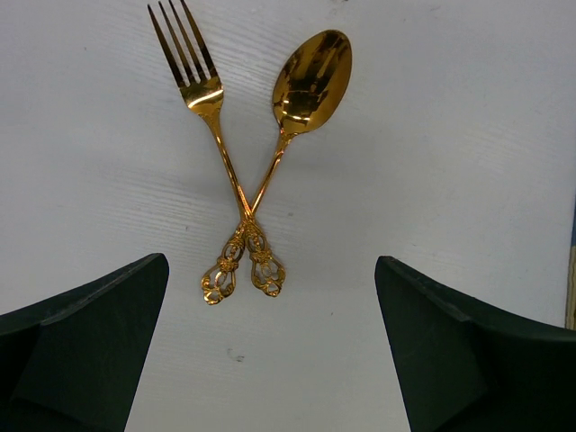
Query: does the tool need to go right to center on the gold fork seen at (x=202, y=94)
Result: no
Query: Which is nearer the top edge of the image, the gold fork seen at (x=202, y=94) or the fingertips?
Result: The gold fork seen at (x=202, y=94) is nearer the top of the image than the fingertips.
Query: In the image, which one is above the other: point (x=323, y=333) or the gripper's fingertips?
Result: In the image, the gripper's fingertips are above point (x=323, y=333).
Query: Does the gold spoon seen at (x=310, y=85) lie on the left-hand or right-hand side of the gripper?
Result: To center on the gold spoon seen at (x=310, y=85), the arm must translate right.
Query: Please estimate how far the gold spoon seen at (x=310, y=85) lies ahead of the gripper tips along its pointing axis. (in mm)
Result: Counting only the direction the gripper points, the gold spoon seen at (x=310, y=85) is ahead of the jaw tips by 114 mm.
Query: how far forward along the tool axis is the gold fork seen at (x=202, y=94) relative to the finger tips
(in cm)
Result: The along-axis distance from the fingertips to the gold fork seen at (x=202, y=94) works out to 12.0 cm.
